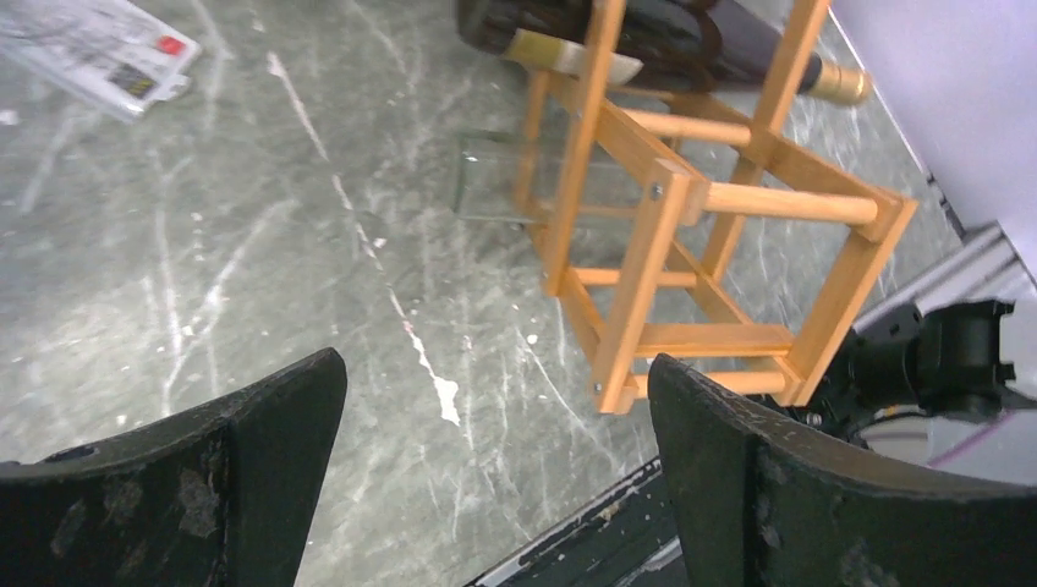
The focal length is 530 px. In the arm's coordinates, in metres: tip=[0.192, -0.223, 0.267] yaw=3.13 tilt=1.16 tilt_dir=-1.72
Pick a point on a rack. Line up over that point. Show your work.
Rack: at (786, 357)
Spot straight below the gripper: (402, 402)
Offset right in the picture ≈ 0.200 m
Offset up in the picture ≈ 0.023 m
Picture right, in the arm's axes = (cos(yaw), sin(yaw)) = (cos(3.13), sin(3.13)) = (-1.000, 0.012)
Picture up, in the arm's axes = (-sin(yaw), cos(yaw)) = (-0.012, -1.000)
Move = offset right × picture right + offset up × picture up = 0.200 × (-1.000, 0.012) + 0.023 × (-0.012, -1.000) = (-0.200, -0.021) m
Target = tip + move = (0.192, -0.223) + (-0.200, -0.021) = (-0.008, -0.244) m
Length of the move = √((-0.200)² + (-0.021)²) = 0.201 m
Lined up to begin with (within 0.02 m)? 0.201 ≥ 0.02, so no
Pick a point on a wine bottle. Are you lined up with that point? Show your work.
Wine bottle: at (696, 45)
Spot straight below the gripper: (402, 402)
Offset right in the picture ≈ 0.152 m
Offset up in the picture ≈ 0.219 m
Picture right, in the arm's axes = (cos(yaw), sin(yaw)) = (cos(3.13), sin(3.13)) = (-1.000, 0.012)
Picture up, in the arm's axes = (-sin(yaw), cos(yaw)) = (-0.012, -1.000)
Move = offset right × picture right + offset up × picture up = 0.152 × (-1.000, 0.012) + 0.219 × (-0.012, -1.000) = (-0.155, -0.217) m
Target = tip + move = (0.192, -0.223) + (-0.155, -0.217) = (0.037, -0.440) m
Length of the move = √((-0.155)² + (-0.217)²) = 0.267 m
Lined up (within 0.02 m)? 0.267 ≥ 0.02, so no
